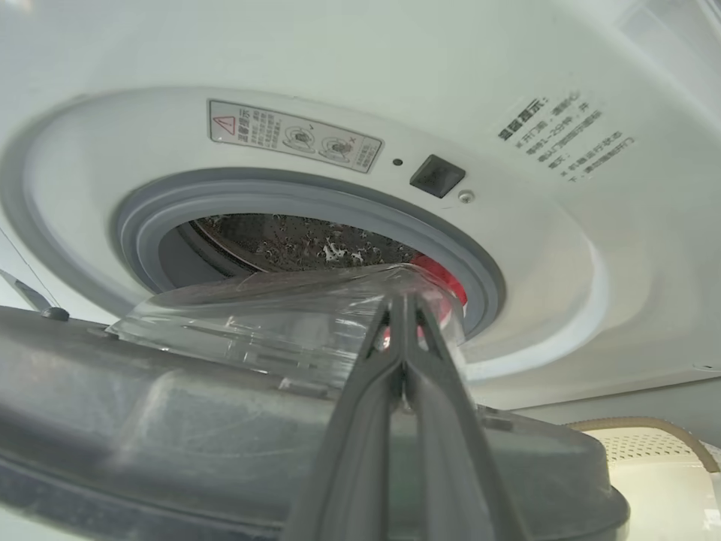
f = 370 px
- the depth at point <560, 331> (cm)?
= 27.9
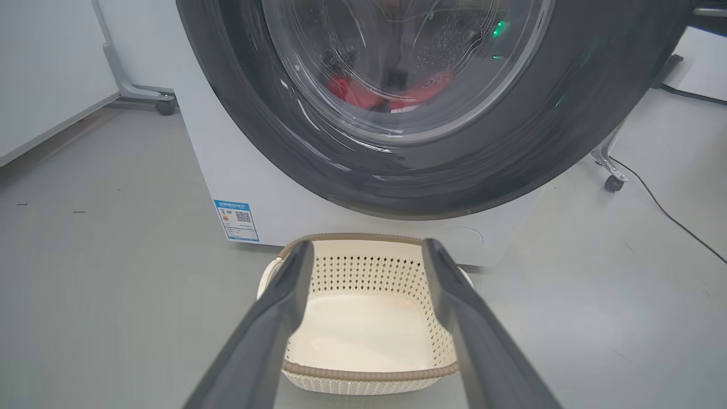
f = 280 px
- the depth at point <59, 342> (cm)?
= 33.8
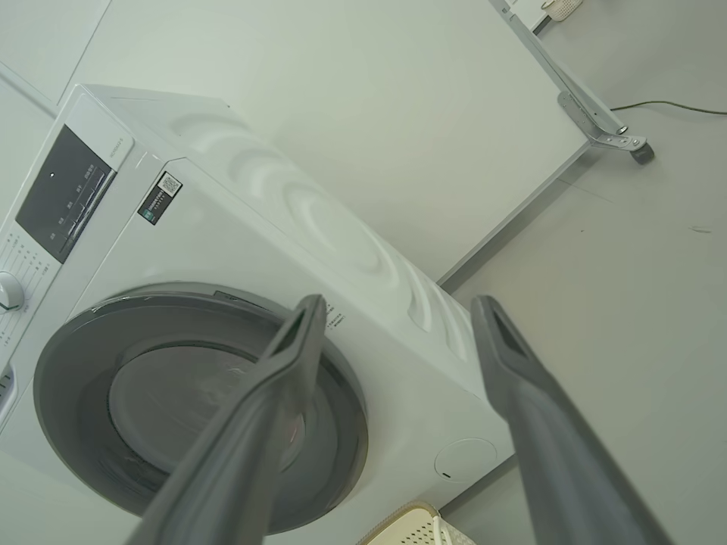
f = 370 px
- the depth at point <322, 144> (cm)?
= 101.9
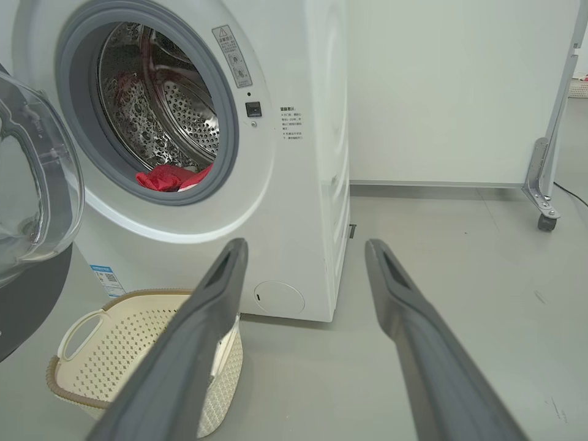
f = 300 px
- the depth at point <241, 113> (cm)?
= 44.8
